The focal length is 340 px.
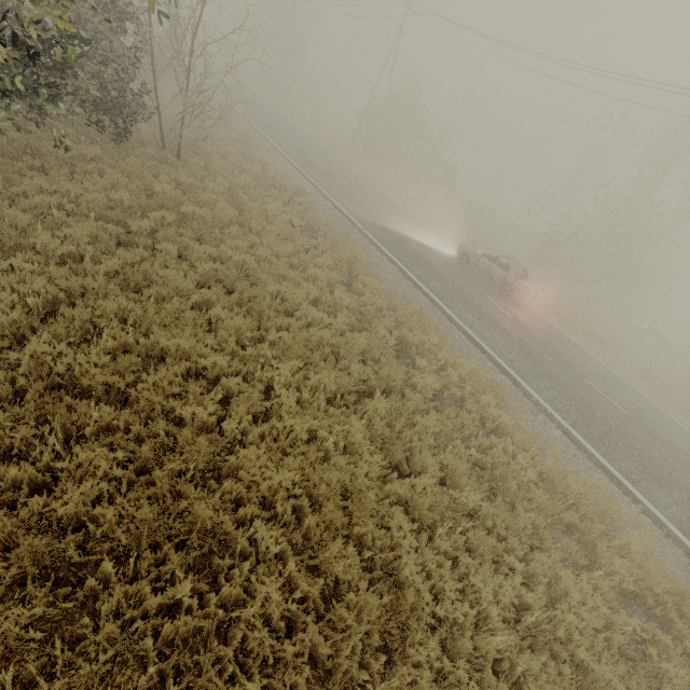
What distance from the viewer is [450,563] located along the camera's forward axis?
473 cm

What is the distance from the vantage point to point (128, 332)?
20.0 feet

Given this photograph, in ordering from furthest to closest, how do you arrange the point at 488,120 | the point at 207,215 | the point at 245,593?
the point at 488,120 → the point at 207,215 → the point at 245,593

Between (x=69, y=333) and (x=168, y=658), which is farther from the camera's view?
(x=69, y=333)

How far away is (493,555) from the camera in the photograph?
5.40 metres

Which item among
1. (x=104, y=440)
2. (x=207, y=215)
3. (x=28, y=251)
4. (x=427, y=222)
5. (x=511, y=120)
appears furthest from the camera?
(x=511, y=120)

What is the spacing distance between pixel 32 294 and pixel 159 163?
8452mm

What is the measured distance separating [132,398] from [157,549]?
6.89ft

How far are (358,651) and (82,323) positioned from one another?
19.4 ft

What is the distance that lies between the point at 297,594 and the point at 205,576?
105cm

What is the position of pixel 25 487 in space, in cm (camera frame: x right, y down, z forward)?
(-331, 148, 357)

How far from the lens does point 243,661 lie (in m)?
3.39

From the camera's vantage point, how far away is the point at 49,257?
21.3 ft

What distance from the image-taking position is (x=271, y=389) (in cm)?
594

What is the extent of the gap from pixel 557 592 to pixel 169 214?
1124 centimetres

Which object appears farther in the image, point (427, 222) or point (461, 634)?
point (427, 222)

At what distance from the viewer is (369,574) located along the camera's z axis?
426cm

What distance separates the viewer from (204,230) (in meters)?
9.38

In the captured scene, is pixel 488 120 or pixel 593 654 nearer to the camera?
pixel 593 654

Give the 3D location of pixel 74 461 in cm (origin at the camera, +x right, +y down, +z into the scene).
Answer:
(-293, 127, 374)

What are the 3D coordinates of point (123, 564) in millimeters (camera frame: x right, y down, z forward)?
(-2362, 2339, 3678)

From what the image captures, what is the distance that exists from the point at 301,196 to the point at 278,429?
496 inches
